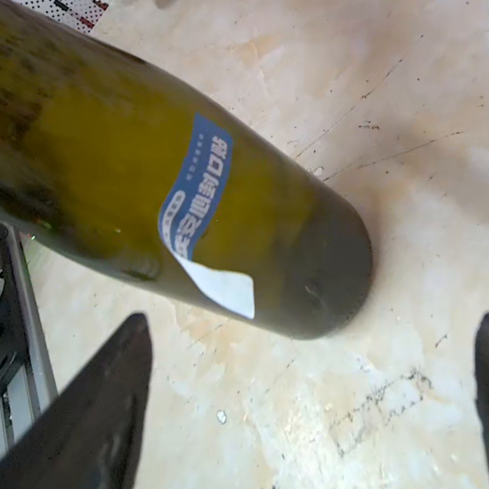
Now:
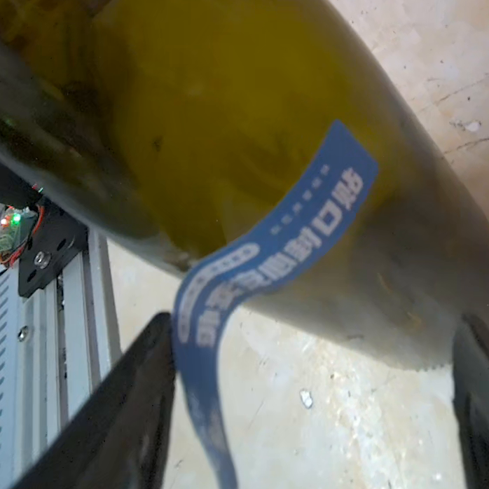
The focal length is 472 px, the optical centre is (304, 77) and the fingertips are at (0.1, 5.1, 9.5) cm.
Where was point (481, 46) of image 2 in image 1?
[320, 110]
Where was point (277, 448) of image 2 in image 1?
[202, 465]
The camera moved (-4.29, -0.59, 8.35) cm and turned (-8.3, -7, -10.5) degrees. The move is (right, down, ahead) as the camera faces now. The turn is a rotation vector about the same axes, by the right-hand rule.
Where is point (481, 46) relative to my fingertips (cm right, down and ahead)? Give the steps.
In image 1: (320, 110)
Lens distortion: small
Without the rotation = (320, 110) rotated by (8.3, 7, 10.5) degrees = (378, 50)
Shift in x = 378 - 481 = -103 px
Pixels from centre = 378 - 304 = 74 px
Depth = (focal length · move right - pixels from centre · move ahead) / shift = (472 · (-4.29) - 74 · 8.35) / (-103) = (-2024.88 - 617.9) / (-103) = -2642.78 / (-103) = 25.7 cm
Right of the camera = (x - centre x) · depth / focal length = (481 - 304) · 25.7 / 472 = 9.6 cm
Down from the camera = (y - centre y) · depth / focal length = (46 - 77) · 25.7 / 472 = -1.7 cm
From the fingertips = (right, down, depth) - fingertips = (9.6, -1.7, 25.7) - (0.1, 5.1, 9.5) = (9.5, -6.8, 16.2) cm
Would the fingertips close on that exact spot? no
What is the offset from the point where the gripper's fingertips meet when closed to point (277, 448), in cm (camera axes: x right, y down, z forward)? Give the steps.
In image 1: (202, 465)
Lens distortion: small
Without the rotation = (202, 465) rotated by (8.3, 7, 10.5) degrees = (213, 338)
Shift in y = 338 - 448 = -110 px
Pixels from centre = 338 - 77 = 261 px
Depth = (focal length · move down - pixels from centre · move ahead) / shift = (472 · (-0.59) - 261 · 8.35) / (-110) = (-278.48 - 2179.35) / (-110) = -2457.83 / (-110) = 22.3 cm
Right of the camera ≈ -1.3 cm
Down from the camera ≈ 16.4 cm
From the fingertips = (right, down, depth) - fingertips = (-1.3, 16.4, 22.3) - (0.1, 5.1, 9.5) = (-1.4, 11.3, 12.8) cm
Would the fingertips close on that exact spot? no
